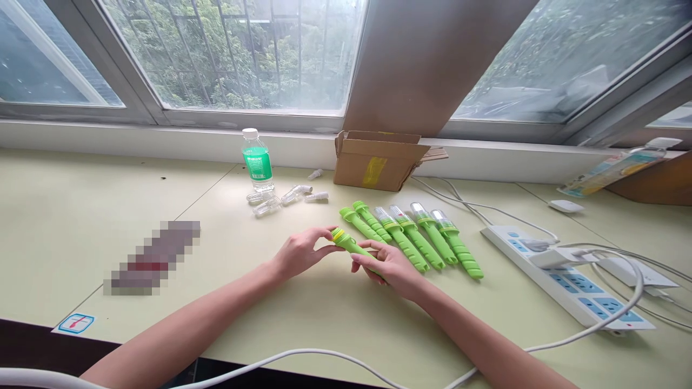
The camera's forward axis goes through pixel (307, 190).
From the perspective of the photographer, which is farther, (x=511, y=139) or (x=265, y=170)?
(x=511, y=139)

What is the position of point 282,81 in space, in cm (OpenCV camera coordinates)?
(-59.7, -347.7, 404.2)

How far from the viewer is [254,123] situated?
0.587 meters

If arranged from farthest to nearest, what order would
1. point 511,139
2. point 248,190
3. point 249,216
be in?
point 511,139
point 248,190
point 249,216

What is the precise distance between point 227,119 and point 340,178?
0.473 m

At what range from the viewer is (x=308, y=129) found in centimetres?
58.8

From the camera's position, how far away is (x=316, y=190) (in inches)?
20.52

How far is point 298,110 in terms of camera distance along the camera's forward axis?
0.543m

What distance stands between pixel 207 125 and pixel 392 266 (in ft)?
2.483

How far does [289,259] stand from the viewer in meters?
0.257

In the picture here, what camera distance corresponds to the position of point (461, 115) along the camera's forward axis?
662 millimetres

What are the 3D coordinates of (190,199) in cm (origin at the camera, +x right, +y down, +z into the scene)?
(-33.0, 3.0, 47.7)

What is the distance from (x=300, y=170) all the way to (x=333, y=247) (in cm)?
45.9

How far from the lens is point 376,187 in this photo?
1.698 ft

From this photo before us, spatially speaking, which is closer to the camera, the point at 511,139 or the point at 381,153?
the point at 381,153

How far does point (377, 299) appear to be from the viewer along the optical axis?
28.3 centimetres

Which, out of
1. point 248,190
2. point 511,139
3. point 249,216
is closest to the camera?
point 249,216

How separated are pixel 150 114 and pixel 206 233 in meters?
0.616

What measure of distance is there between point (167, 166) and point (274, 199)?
50.5 centimetres

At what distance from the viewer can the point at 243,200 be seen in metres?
0.480

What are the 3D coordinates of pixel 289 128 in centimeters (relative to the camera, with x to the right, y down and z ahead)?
(-6.4, -28.9, 59.1)

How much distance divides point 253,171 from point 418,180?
0.533 m
